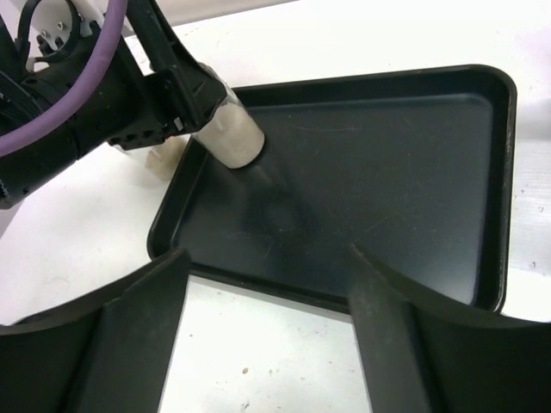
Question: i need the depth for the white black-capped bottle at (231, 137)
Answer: approx. 365 mm

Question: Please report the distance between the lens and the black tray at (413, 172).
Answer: approx. 308 mm

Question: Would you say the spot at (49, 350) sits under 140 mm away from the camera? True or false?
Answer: true

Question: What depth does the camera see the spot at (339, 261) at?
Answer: approx. 301 mm

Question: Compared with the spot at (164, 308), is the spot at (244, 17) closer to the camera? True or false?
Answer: false

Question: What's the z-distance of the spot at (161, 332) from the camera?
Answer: approx. 115 mm

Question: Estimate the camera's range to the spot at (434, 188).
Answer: approx. 294 mm

